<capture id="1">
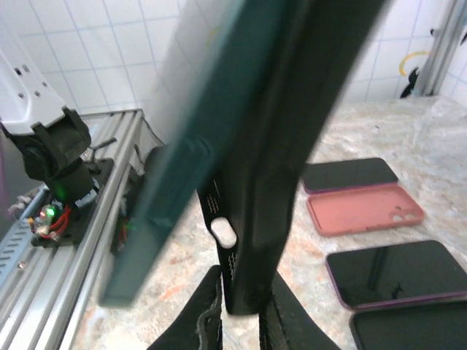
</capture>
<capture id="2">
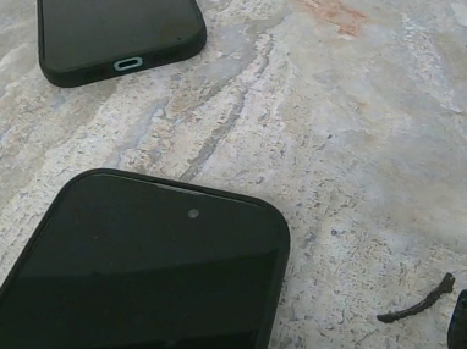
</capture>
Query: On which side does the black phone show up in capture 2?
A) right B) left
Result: B
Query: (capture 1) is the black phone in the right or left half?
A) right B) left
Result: A
